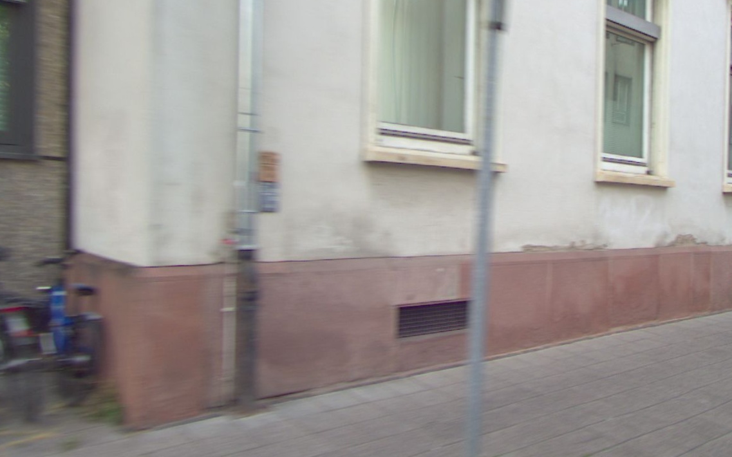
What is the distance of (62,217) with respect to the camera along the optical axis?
5731mm

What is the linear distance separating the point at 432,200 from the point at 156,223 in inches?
87.9

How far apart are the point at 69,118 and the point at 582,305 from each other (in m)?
5.17

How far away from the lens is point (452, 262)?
543 centimetres

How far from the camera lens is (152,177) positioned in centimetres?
416

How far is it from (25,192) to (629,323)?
6.04 m

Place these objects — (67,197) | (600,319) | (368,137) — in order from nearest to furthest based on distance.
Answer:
(368,137) < (67,197) < (600,319)

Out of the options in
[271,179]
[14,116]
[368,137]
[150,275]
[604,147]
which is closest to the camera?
[150,275]

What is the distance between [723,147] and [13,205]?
8.24m

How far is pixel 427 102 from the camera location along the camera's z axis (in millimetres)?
6401

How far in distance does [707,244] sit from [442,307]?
4537mm

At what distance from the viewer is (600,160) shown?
6686mm

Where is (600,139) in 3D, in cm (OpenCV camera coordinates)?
(255, -93, 668)

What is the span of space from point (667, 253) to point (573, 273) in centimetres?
183

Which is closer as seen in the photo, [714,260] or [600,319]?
[600,319]

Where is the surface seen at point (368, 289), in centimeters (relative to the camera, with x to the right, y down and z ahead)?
(3, 46, 498)

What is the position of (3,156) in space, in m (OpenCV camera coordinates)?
(-2.82, -0.55, 5.44)

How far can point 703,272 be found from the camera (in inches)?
311

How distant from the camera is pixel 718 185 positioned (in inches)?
325

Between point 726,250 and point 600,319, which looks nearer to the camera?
point 600,319

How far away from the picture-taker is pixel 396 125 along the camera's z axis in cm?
543

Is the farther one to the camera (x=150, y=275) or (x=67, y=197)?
(x=67, y=197)

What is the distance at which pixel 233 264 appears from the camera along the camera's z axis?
441cm
